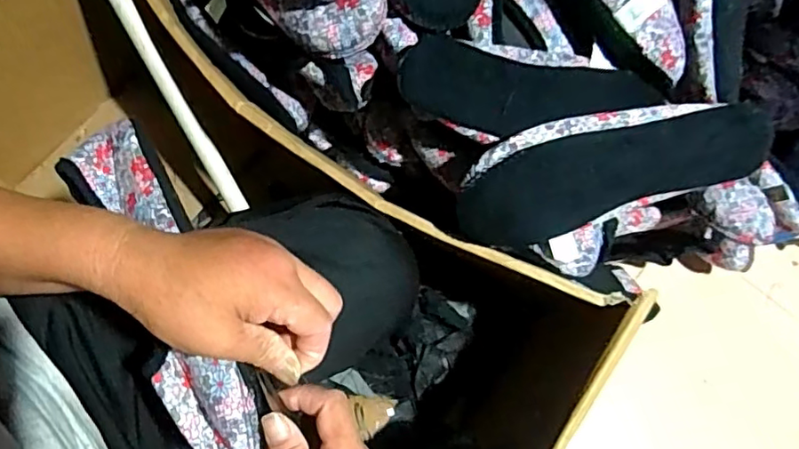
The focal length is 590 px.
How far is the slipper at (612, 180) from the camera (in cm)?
52.8
